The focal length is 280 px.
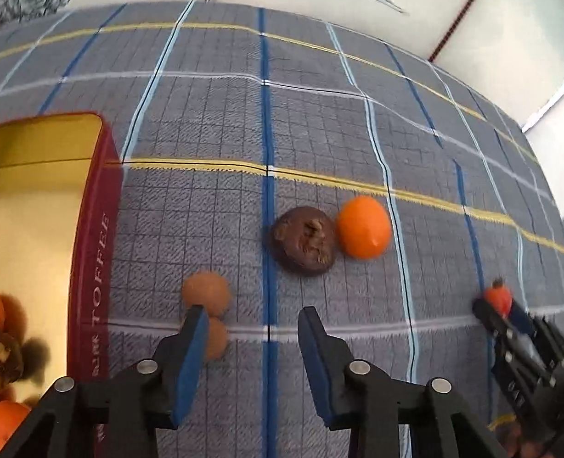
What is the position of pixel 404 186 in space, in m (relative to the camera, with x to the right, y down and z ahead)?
(0.110, -0.038, 0.232)

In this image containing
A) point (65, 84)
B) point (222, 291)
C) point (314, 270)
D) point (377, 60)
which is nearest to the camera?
point (222, 291)

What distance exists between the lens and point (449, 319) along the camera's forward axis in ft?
0.628

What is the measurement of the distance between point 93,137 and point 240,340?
15.4cm

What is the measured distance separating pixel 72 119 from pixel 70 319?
4.60 inches

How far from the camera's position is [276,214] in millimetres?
185

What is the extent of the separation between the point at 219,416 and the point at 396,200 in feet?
0.665

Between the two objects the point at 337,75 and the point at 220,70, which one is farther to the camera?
the point at 337,75

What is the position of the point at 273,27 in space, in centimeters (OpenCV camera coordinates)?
(-0.4, -26.5, 30.1)

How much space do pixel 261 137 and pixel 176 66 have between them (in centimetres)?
12.0

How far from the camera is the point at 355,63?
0.309 meters

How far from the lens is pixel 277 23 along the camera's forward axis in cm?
31.1

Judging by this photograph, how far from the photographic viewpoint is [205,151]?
19.0 cm

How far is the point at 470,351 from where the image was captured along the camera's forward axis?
185 mm

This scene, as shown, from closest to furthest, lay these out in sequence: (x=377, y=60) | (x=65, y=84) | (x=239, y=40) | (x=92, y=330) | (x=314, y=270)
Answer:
(x=92, y=330), (x=314, y=270), (x=65, y=84), (x=239, y=40), (x=377, y=60)

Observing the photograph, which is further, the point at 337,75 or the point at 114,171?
the point at 337,75

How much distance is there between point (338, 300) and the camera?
172 mm

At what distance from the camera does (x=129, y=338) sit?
129 millimetres

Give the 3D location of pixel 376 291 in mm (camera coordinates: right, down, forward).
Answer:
(66, 42, 183)

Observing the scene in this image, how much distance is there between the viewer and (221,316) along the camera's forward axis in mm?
149

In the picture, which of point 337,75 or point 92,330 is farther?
point 337,75

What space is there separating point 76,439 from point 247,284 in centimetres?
12.5

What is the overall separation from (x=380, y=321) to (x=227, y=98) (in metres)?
0.211
